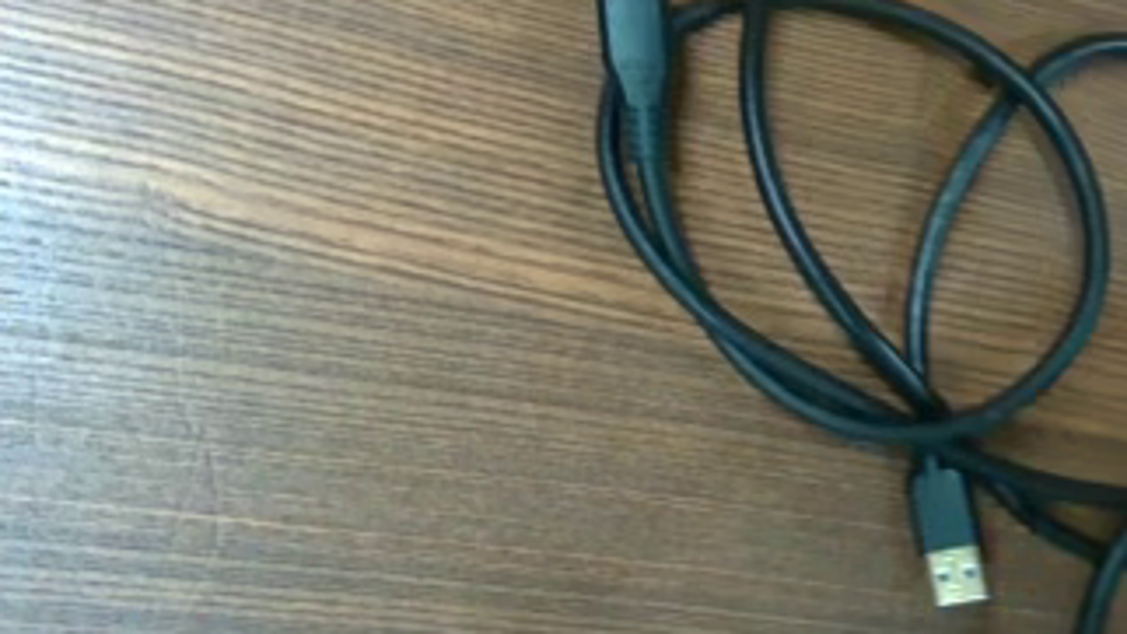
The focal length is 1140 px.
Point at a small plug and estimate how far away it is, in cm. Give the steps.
Pixel: (946, 516)
Opposite edges: (934, 461), (962, 602)
Size in the image = √((962 − 934)² + (602 − 461)²) = 144 px
Actual size ≈ 3.3 cm
Depth = focal length × actual size ÷ size in the image = 1140 × 3.3 ÷ 144 = 26.1 cm
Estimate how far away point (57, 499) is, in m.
0.224
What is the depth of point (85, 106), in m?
0.228
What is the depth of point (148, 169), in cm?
23.0
